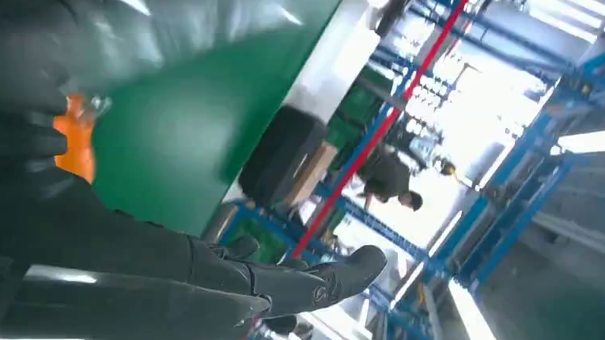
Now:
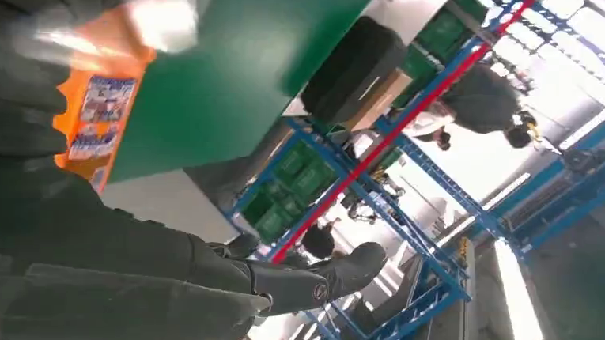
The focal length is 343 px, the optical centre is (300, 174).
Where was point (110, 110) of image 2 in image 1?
hidden
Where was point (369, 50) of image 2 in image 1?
[294, 133]
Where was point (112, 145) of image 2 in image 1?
hidden
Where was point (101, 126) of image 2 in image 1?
hidden
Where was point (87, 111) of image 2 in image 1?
hidden
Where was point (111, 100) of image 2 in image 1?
hidden
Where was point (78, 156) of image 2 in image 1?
hidden
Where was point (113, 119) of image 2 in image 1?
hidden
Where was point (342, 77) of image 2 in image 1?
[274, 159]
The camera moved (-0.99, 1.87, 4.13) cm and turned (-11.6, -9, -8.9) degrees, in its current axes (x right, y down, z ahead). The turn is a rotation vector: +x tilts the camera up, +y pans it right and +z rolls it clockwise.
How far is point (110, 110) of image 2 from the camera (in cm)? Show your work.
Same point in image 1: hidden, so can't triangulate
Depth by eye ≈ 34.0 cm
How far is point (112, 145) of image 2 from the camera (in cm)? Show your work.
Same point in image 1: hidden, so can't triangulate
Depth by eye ≈ 37.8 cm
